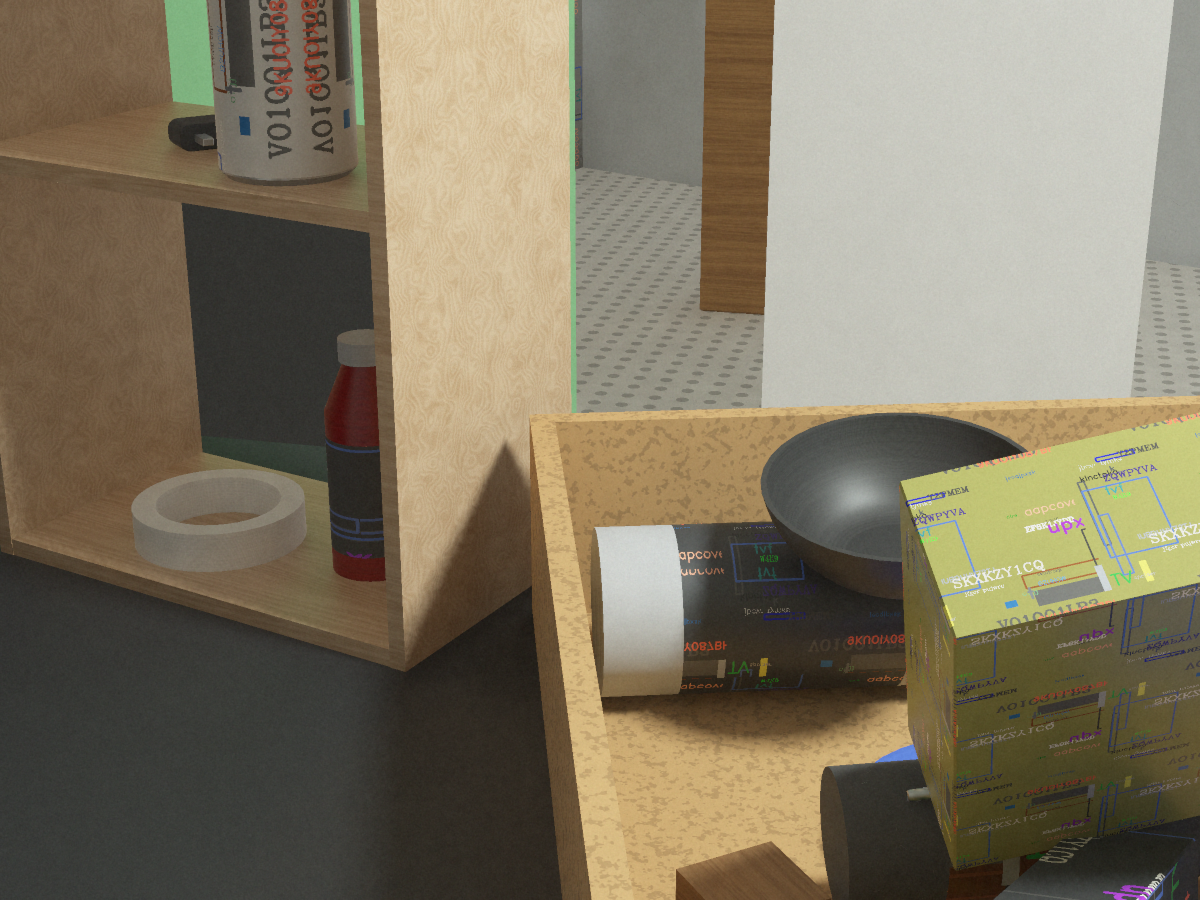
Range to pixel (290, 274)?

approx. 223.6 cm

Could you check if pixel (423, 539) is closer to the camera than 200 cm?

yep

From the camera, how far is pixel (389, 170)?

approx. 90.2 cm

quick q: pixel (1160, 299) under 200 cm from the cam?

nope

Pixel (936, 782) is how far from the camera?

approx. 70.0 cm

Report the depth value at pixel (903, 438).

approx. 95.9 cm

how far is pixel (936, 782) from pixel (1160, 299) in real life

approx. 324.8 cm

